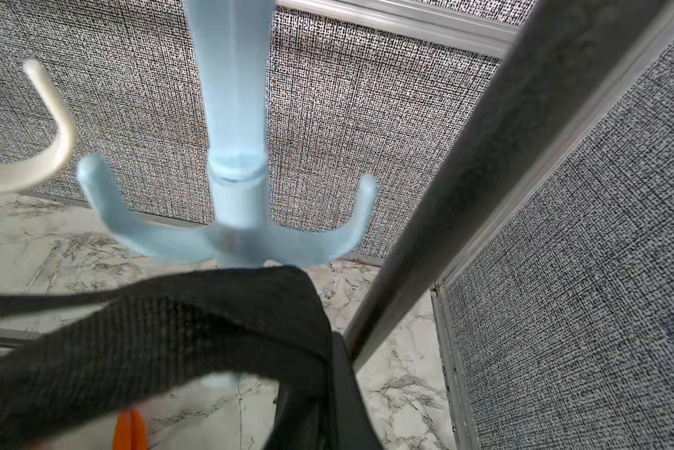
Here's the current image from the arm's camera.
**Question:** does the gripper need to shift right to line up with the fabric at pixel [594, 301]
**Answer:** yep

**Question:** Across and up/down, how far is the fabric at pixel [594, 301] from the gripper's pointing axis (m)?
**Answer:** right by 0.333, then down by 0.184

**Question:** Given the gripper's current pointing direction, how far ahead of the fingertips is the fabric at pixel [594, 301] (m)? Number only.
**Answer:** 0.197

